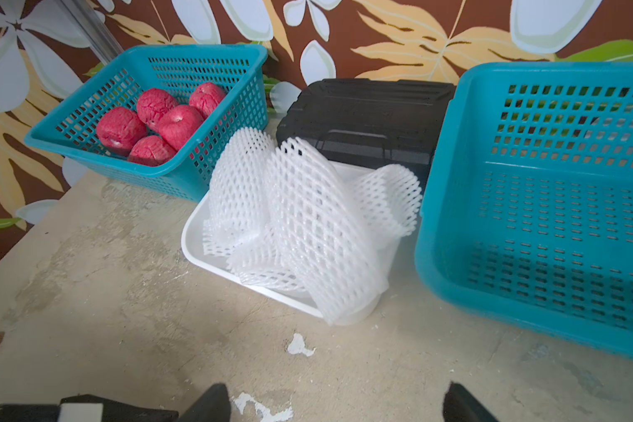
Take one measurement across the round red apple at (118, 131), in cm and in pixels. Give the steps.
Real span ≈ 7.8 cm
Edge pixels: (105, 146), (136, 113)
Span in the image = √((136 − 105)² + (146 − 113)²) = 45 px
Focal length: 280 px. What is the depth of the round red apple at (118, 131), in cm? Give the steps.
Depth = focal length × real span / span in the image = 280 × 7.8 / 45 = 48.5 cm
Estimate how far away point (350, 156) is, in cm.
34.2
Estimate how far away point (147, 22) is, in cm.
51.2
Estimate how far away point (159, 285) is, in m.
0.377
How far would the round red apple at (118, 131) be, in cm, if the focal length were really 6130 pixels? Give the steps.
Depth = focal length × real span / span in the image = 6130 × 7.8 / 45 = 1062.5 cm
